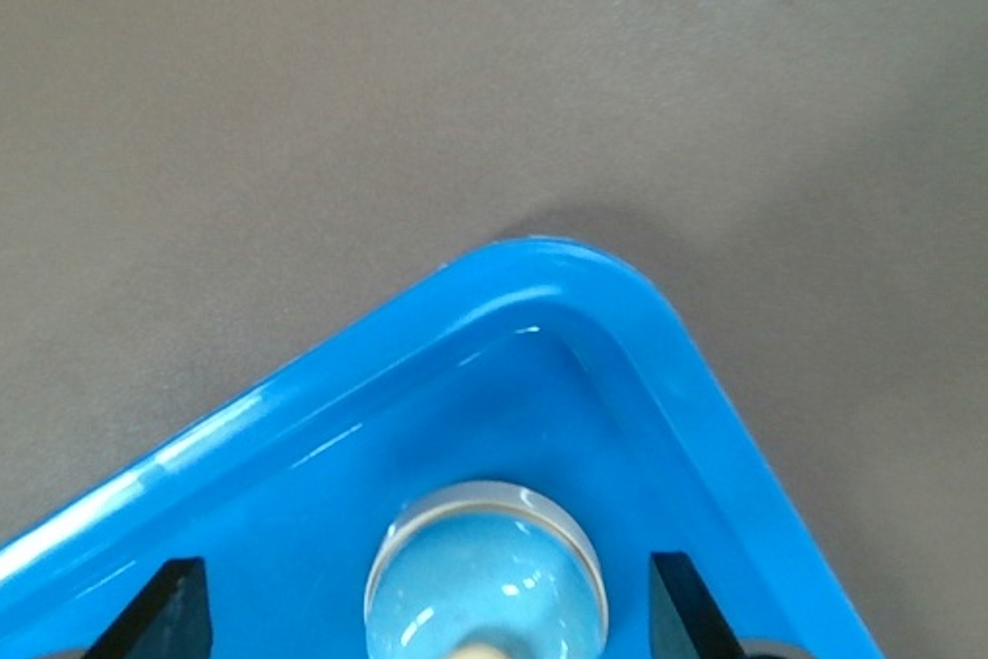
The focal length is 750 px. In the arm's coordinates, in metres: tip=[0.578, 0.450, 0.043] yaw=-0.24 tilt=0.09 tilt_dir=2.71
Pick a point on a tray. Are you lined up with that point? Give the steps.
Tray: at (512, 409)
Going straight down, the gripper lands at: (438, 534)
Error right in the picture ~ 0.018 m
Error up in the picture ~ 0.025 m
Picture right, in the arm's axes = (cos(yaw), sin(yaw)) = (cos(-0.24), sin(-0.24)) = (0.971, -0.238)
Picture up, in the arm's axes = (-sin(yaw), cos(yaw)) = (0.238, 0.971)
Move = error right * picture right + error up * picture up = 0.018 * (0.971, -0.238) + 0.025 * (0.238, 0.971) = (0.023, 0.020) m
New position = tip + move = (0.578, 0.450) + (0.023, 0.020) = (0.601, 0.470) m
Distance to move = sqrt(0.023**2 + 0.020**2) = 0.030 m
Lined up (within 0.02 m)? 0.030 >= 0.02, so no
